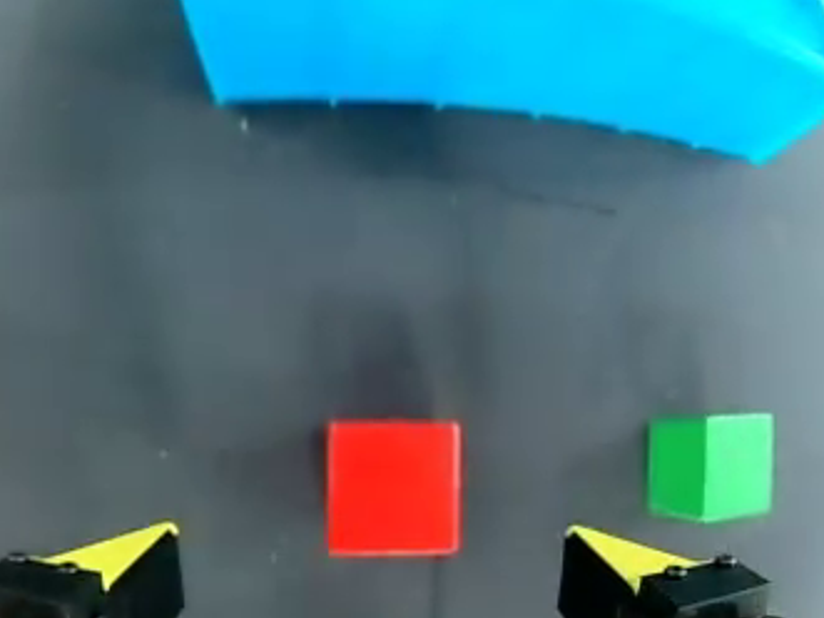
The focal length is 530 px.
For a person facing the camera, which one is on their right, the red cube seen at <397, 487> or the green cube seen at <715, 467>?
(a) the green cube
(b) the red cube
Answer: b
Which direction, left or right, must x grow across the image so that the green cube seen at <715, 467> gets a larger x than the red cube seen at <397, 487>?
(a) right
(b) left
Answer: a
